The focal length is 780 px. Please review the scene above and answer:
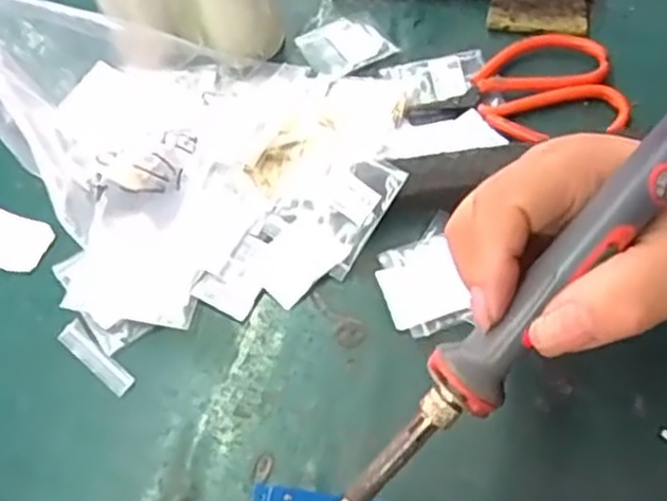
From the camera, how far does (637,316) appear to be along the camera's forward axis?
24.2 centimetres

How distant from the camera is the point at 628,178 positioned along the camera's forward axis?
248mm

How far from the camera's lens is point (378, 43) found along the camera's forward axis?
1.466 feet

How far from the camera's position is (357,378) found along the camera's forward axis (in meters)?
0.34

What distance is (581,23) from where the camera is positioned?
0.44m

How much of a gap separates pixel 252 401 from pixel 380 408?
56 millimetres

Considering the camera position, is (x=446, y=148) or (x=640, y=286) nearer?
(x=640, y=286)

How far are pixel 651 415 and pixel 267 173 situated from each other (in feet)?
0.69

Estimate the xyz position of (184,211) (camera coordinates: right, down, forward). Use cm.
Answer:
(-7.5, -2.0, 39.4)

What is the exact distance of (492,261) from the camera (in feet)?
0.84

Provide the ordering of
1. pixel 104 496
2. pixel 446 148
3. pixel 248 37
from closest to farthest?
pixel 104 496 < pixel 446 148 < pixel 248 37

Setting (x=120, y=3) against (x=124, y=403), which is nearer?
(x=124, y=403)

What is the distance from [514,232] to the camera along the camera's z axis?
0.25m

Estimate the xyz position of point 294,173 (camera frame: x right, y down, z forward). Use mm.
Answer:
(-20, -40, 396)

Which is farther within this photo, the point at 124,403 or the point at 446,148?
the point at 446,148

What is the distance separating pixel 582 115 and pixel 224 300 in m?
0.21

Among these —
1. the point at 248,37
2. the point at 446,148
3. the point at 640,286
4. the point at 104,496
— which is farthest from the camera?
the point at 248,37

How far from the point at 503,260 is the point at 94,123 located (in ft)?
0.72

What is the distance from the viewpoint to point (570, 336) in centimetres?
24.9

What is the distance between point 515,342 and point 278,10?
284mm

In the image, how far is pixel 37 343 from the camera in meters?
0.37

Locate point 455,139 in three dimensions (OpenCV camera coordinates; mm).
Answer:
(63, -57, 396)

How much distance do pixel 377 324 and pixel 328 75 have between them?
16.2cm
